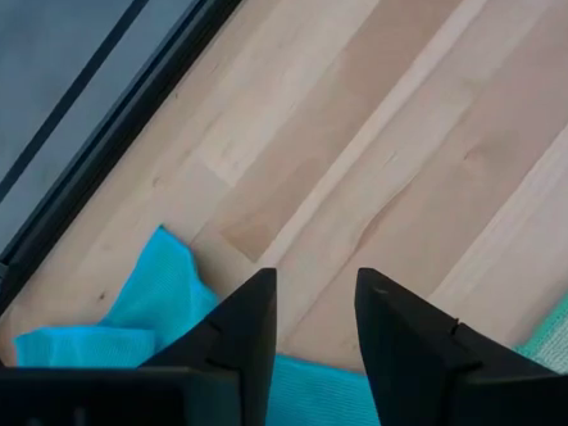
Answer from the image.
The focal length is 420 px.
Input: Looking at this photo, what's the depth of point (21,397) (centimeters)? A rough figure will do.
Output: 3 centimeters
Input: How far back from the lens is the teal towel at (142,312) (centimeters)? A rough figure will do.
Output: 27 centimeters
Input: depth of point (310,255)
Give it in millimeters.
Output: 256 millimeters
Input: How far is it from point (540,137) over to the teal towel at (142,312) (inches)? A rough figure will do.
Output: 10 inches
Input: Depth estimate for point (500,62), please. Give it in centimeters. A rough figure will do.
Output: 25 centimeters
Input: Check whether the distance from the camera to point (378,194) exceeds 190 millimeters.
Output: Yes
